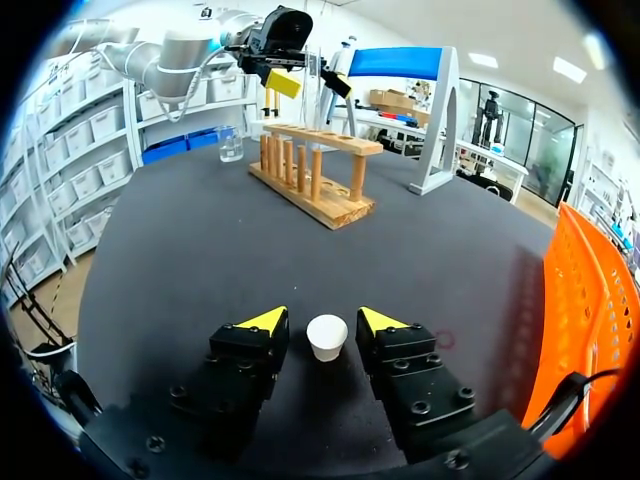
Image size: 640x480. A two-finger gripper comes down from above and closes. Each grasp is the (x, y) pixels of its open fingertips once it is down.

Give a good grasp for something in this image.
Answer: [[291, 341], [361, 347]]

